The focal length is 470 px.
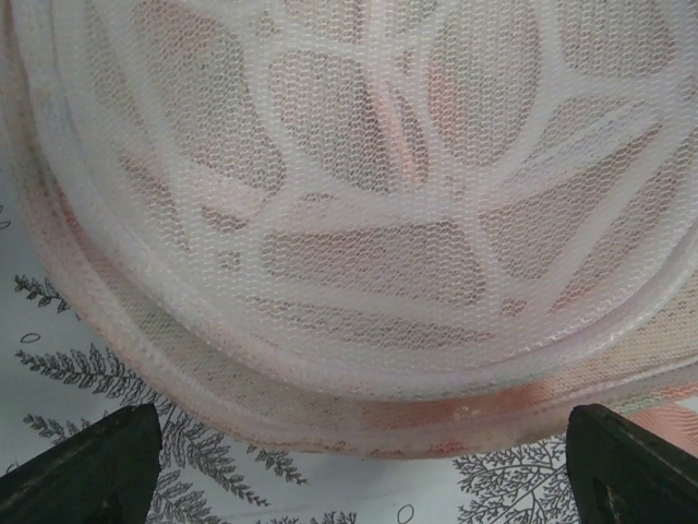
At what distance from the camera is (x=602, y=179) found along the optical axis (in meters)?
0.106

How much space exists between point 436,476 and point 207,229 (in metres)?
0.092

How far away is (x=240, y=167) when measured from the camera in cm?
10.4

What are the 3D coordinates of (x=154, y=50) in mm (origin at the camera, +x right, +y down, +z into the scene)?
(-41, -44, 98)

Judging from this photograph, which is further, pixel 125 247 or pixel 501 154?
pixel 501 154

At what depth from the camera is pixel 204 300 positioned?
0.317 feet

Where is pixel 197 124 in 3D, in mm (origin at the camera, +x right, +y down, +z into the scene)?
(-33, -30, 102)

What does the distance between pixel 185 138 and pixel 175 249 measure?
0.024 m

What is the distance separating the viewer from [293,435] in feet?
0.326

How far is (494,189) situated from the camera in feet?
0.369

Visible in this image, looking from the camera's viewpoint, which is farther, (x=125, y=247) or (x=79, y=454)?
(x=125, y=247)

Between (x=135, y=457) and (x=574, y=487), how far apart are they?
8.4 cm

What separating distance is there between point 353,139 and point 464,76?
0.032 m

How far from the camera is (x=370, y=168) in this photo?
11.2 centimetres

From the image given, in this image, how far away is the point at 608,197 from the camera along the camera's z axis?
105 mm

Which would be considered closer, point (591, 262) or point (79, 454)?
point (79, 454)

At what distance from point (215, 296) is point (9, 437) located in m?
0.083

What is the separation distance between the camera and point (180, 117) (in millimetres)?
100

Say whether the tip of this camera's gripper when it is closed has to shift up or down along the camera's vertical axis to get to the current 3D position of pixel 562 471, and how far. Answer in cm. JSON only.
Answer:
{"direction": "down", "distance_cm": 2.5}

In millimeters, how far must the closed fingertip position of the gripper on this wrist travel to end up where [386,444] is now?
8

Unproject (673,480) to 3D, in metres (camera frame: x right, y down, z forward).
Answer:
(0.044, 0.029, 0.062)

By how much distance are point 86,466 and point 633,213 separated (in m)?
0.115

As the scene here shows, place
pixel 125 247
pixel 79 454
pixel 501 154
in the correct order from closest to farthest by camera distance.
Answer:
pixel 79 454
pixel 125 247
pixel 501 154

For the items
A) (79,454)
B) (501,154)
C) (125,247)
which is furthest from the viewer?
(501,154)

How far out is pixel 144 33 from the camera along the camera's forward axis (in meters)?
0.097

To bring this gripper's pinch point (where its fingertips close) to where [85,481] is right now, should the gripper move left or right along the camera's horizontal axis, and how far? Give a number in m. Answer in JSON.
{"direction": "left", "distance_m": 0.043}

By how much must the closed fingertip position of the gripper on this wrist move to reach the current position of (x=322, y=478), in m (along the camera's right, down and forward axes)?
(-0.010, 0.026, 0.036)
